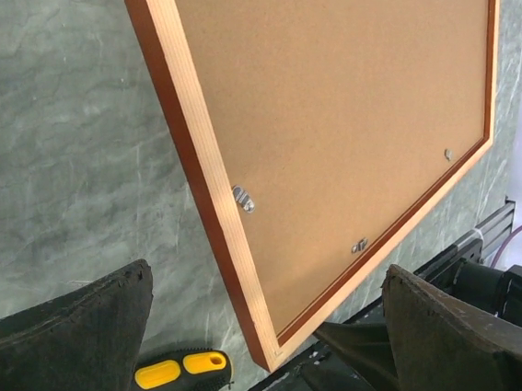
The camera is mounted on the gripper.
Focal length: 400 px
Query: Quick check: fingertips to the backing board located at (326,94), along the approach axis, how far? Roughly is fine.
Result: About 16 centimetres.
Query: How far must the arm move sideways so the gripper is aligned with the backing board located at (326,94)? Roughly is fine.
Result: About 3 centimetres right, I think.
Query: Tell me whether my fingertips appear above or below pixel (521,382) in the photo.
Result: In the photo, the fingertips are above pixel (521,382).
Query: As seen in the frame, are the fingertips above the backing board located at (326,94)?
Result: No.
